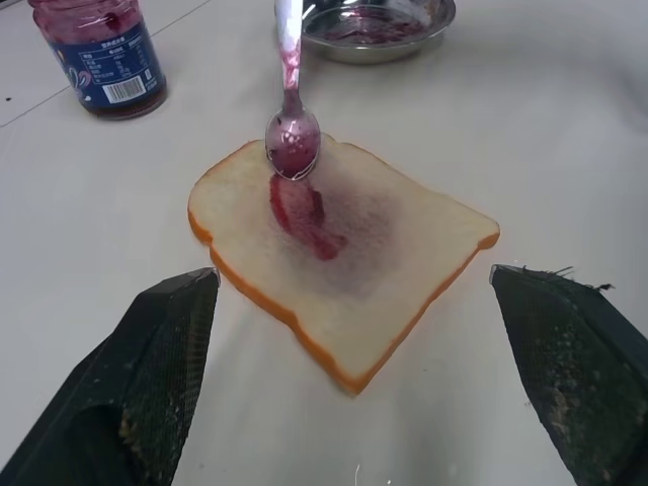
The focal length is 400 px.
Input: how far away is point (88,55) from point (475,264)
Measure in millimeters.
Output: 238
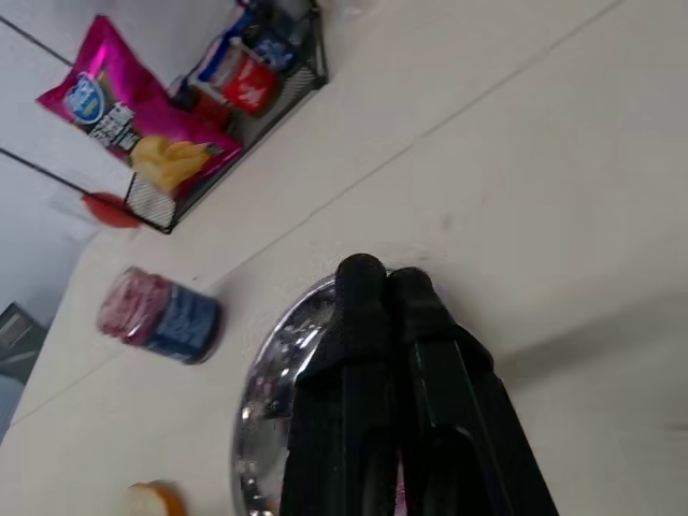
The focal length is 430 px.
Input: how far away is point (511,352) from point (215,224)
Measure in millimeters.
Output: 358
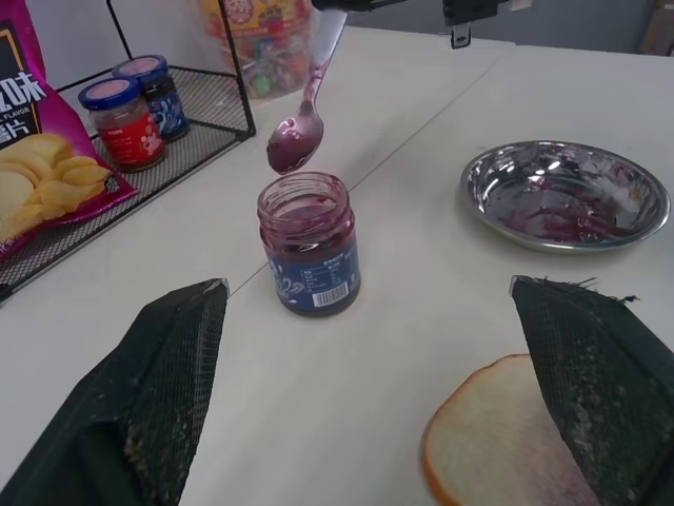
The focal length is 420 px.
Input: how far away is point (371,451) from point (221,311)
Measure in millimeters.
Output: 142
